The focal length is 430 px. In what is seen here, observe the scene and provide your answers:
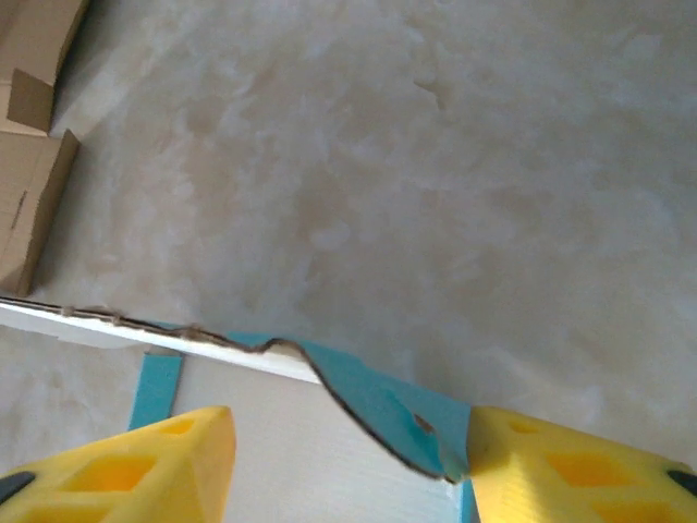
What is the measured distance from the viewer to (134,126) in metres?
0.361

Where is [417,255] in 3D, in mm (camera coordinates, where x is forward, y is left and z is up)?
(236, -38, 6)

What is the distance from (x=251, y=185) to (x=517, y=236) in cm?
17.6

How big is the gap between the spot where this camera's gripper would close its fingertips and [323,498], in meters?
0.165

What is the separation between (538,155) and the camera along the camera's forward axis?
0.220 metres

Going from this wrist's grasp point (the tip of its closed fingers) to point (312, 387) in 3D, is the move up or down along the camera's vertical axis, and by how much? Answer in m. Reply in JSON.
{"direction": "down", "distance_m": 0.034}

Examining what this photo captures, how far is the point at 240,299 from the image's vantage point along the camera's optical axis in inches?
11.01

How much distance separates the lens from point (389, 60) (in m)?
0.269

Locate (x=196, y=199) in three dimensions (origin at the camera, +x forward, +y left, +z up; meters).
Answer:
(0.314, 0.112, 0.049)

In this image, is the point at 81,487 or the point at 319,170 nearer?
the point at 81,487

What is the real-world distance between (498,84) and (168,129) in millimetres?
252

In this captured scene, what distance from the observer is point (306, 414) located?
0.244 metres

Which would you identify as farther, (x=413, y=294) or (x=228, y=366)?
(x=228, y=366)

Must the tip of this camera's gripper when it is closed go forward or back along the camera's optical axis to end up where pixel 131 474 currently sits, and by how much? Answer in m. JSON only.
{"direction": "back", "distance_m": 0.021}

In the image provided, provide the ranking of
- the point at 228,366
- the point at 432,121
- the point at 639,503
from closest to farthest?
the point at 639,503 < the point at 432,121 < the point at 228,366

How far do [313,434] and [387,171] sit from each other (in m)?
0.157

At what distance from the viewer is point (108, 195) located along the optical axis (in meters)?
0.357

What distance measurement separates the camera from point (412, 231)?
0.787ft

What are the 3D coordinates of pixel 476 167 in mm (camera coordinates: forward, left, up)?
(232, -69, 54)

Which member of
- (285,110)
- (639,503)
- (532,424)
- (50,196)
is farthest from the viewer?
(50,196)

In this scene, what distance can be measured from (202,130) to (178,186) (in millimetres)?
47

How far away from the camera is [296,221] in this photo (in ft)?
0.897

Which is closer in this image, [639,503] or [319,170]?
[639,503]

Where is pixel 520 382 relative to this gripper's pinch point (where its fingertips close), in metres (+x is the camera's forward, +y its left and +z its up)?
(0.109, -0.081, -0.020)

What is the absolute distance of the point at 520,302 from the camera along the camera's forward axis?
0.210 meters

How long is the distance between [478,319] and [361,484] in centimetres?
10.6

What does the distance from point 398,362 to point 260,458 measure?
0.102 m
